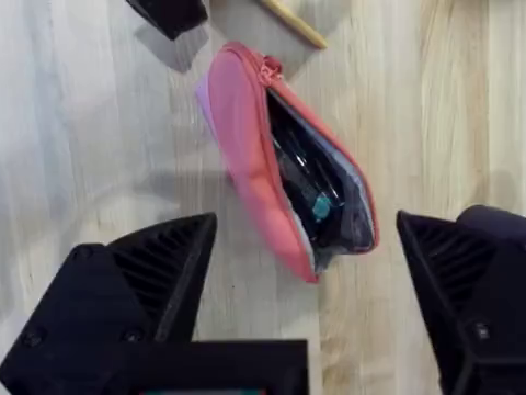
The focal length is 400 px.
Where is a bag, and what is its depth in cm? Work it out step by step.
Position in the image: (300, 182)
Edges: (222, 49), (341, 254)
Size in pixels = sqrt((341 - 222)^2 + (254 - 49)^2) = 237 px
True size ≈ 22.2 cm
Depth = focal length * true size / size in pixels = 400 * 22.2 / 237 = 37.5 cm
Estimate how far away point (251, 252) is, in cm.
42.3
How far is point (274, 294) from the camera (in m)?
0.43
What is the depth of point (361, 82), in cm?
43.6
